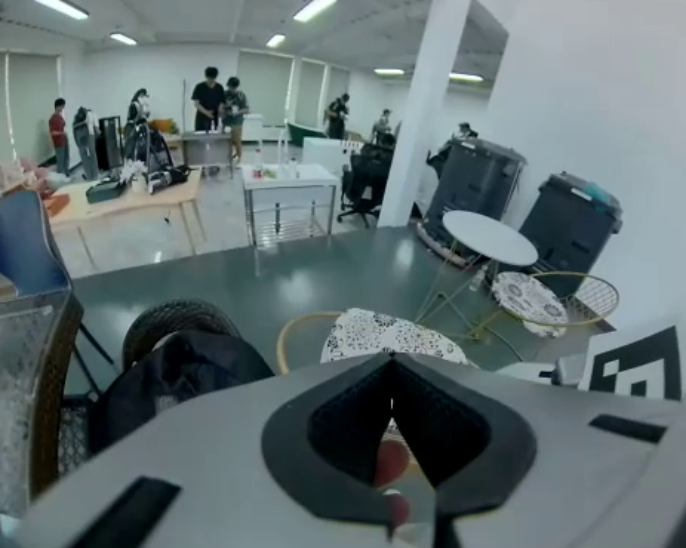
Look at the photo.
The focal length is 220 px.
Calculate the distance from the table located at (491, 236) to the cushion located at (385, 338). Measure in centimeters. Going straight from the table located at (491, 236) to the cushion located at (385, 338) covers 69.6 centimeters.
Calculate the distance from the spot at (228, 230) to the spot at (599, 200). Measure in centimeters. Going straight from the spot at (228, 230) to the spot at (599, 200) covers 290.3 centimeters.
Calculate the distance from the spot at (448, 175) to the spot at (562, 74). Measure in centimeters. Going straight from the spot at (448, 175) to the spot at (562, 74) covers 134.1 centimeters.
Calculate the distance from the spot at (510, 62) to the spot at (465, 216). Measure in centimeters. Going straight from the spot at (510, 62) to the spot at (465, 216) covers 176.1 centimeters.
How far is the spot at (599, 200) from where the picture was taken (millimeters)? The distance between the lens and the spot at (599, 200) is 688 millimeters.
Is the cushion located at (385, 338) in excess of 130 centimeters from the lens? no
